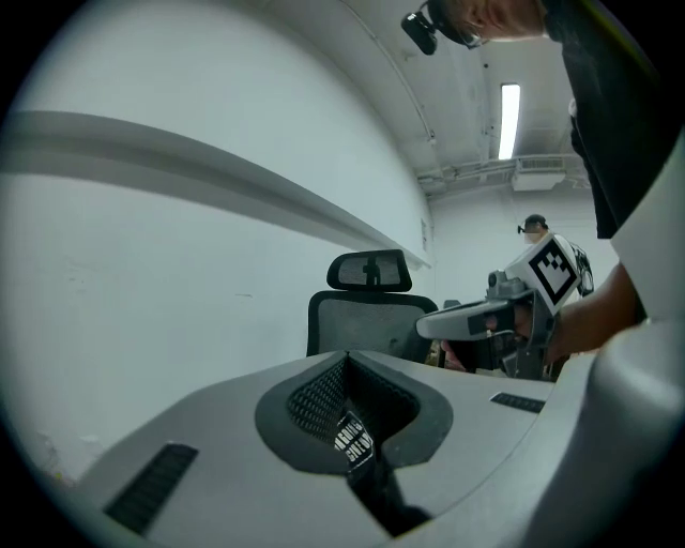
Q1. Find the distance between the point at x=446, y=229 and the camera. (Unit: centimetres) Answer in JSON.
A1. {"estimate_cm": 278.2}

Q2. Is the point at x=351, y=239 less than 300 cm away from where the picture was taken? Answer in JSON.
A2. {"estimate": true}

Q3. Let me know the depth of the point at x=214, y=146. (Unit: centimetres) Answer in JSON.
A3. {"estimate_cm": 35.7}

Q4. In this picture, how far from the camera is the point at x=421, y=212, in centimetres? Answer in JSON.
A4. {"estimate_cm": 233.6}

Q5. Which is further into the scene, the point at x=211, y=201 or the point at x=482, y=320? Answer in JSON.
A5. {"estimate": "point at x=211, y=201"}

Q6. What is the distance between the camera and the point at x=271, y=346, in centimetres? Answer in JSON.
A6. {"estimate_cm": 66.3}

